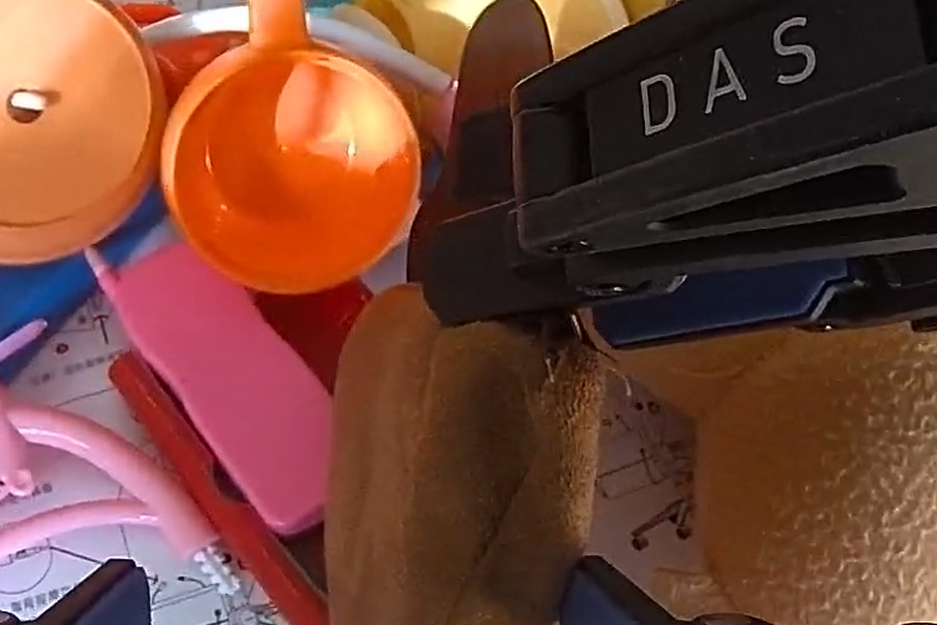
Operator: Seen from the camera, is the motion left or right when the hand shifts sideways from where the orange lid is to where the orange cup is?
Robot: right
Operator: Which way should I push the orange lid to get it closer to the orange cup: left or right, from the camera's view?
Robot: right
